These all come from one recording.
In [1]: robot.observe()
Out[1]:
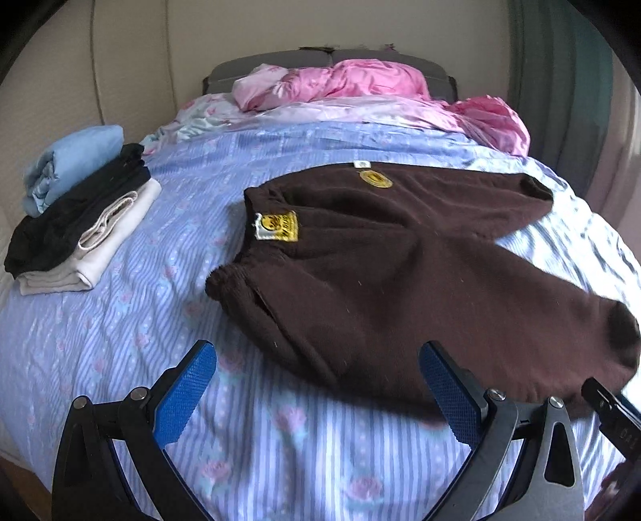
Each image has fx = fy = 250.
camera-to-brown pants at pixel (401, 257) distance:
20 centimetres
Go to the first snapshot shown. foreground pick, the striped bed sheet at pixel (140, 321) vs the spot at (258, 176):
the striped bed sheet at pixel (140, 321)
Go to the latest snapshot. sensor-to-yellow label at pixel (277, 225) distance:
23 centimetres
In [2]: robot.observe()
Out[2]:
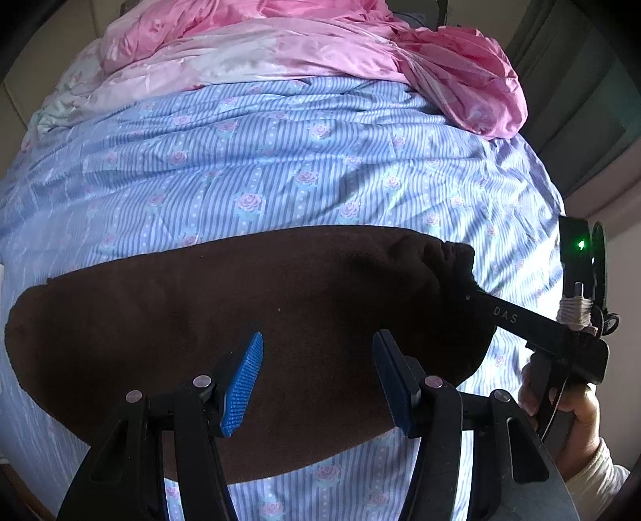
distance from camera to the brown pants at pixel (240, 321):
18 centimetres
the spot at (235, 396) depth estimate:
8 centimetres
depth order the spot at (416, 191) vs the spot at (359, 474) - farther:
the spot at (416, 191)
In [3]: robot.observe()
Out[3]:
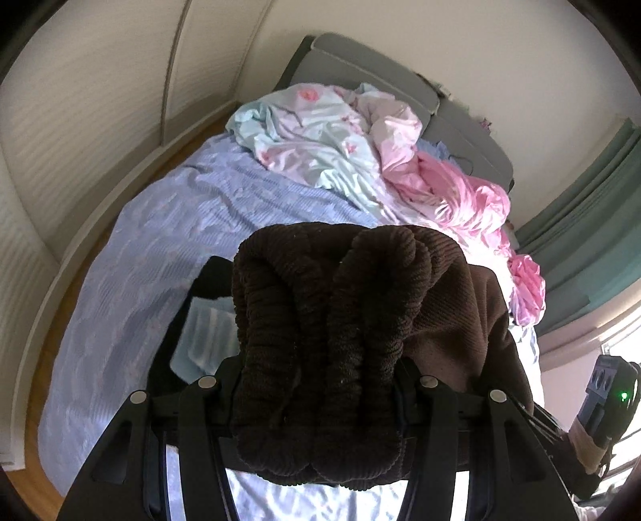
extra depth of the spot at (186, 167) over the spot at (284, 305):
42 centimetres
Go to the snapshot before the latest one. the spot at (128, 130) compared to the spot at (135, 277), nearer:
the spot at (135, 277)
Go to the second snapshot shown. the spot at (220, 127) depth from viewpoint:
23 centimetres
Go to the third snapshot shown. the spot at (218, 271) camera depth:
35 centimetres
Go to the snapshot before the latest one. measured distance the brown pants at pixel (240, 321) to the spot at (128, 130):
31 centimetres
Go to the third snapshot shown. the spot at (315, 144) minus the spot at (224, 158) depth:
10 centimetres
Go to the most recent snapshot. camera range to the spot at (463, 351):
12 centimetres
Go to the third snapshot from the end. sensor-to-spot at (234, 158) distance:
45 centimetres
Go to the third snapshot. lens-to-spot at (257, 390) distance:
7 centimetres
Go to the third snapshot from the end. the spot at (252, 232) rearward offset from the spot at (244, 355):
5 centimetres
